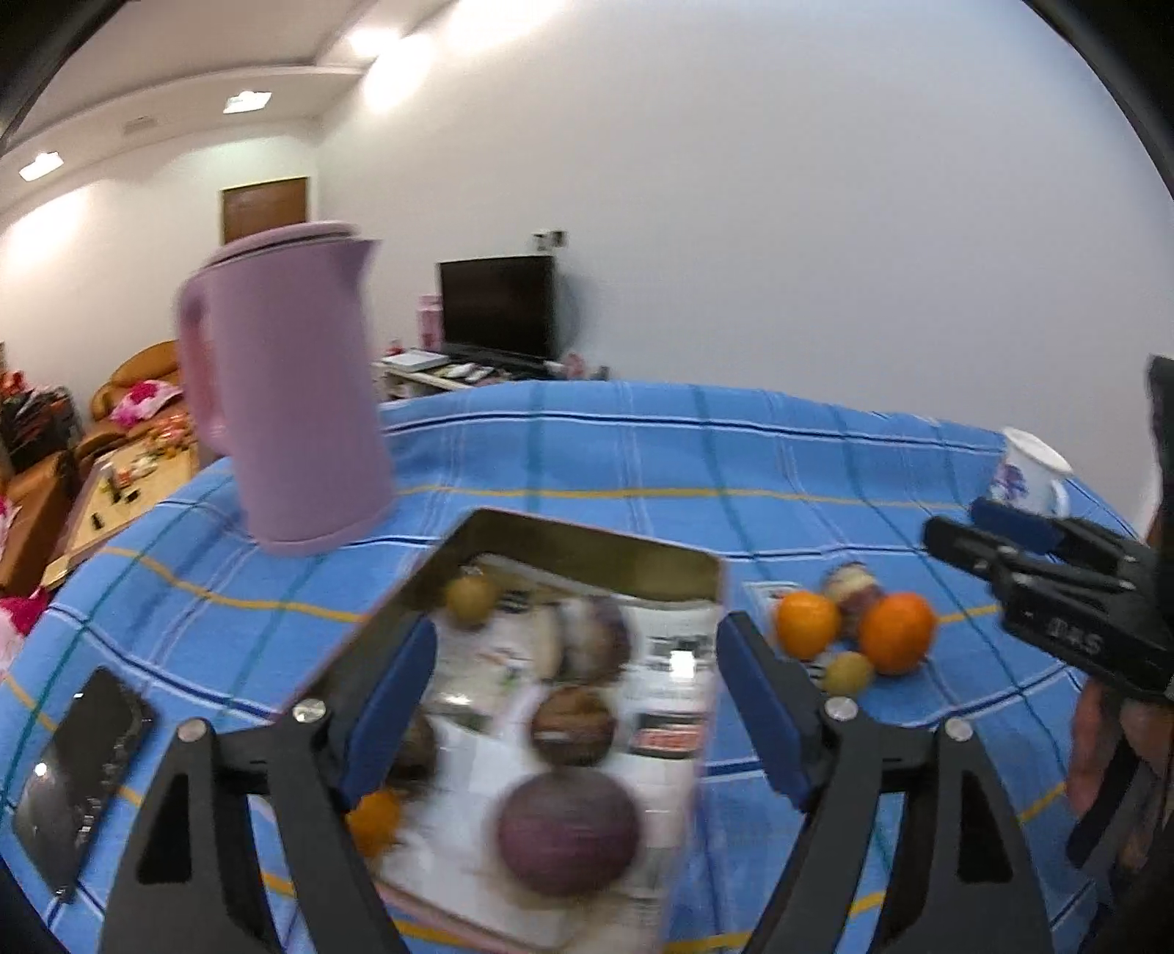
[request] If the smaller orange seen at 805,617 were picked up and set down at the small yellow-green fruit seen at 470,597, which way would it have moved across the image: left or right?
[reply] left
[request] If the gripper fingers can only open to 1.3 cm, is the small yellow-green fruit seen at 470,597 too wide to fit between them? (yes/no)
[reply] yes
